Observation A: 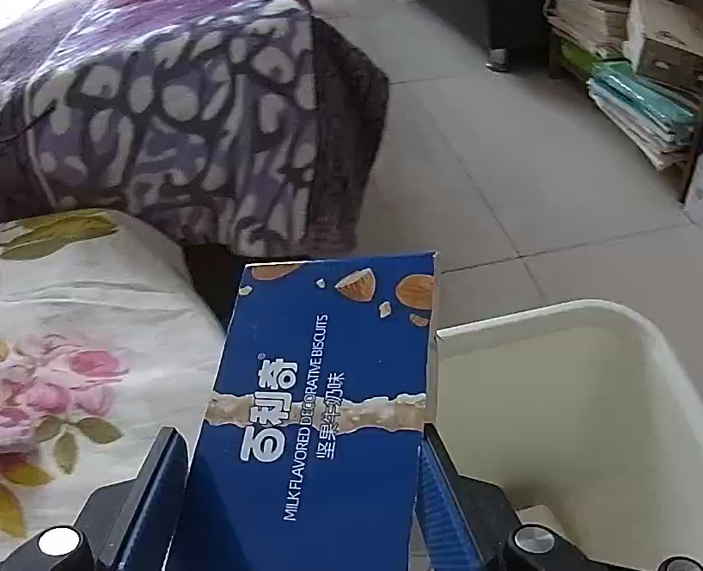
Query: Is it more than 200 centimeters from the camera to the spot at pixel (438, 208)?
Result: No.
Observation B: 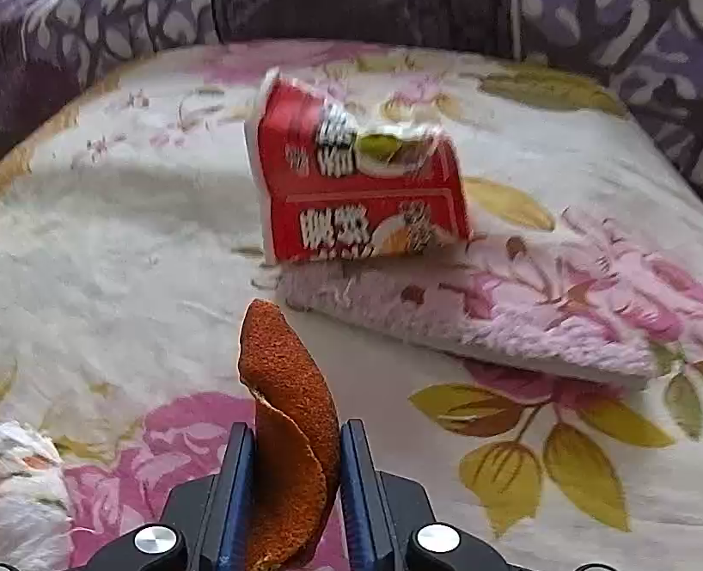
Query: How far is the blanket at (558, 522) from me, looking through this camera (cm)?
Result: 15
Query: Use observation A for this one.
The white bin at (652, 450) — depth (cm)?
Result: 26
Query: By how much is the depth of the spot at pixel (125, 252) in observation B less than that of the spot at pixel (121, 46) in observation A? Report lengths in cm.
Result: 17
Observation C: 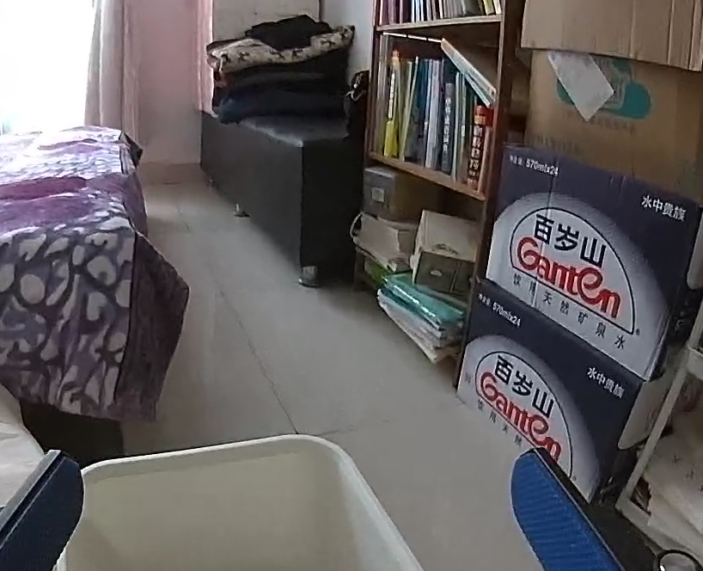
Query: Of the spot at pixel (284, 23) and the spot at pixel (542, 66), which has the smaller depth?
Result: spot at pixel (542, 66)
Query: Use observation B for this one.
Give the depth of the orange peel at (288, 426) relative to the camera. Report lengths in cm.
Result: 11
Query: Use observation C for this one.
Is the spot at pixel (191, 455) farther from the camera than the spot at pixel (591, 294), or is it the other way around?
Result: spot at pixel (591, 294)
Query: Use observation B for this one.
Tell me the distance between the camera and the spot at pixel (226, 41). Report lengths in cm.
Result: 44
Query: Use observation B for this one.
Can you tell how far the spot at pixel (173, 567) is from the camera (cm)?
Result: 7
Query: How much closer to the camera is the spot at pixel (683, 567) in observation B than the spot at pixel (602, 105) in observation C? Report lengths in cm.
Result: 50
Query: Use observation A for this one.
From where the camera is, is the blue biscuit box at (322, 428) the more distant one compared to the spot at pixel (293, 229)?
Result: No.
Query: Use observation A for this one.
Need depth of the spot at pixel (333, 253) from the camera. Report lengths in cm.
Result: 53
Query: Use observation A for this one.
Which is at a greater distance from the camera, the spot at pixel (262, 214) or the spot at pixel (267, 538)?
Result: spot at pixel (262, 214)
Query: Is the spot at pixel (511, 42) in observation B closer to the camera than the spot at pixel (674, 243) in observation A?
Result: Yes.
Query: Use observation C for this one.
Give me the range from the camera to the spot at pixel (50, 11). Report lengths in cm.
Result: 201
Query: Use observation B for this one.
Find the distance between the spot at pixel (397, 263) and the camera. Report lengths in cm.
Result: 22
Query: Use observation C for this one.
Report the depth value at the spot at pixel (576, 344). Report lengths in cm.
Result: 69
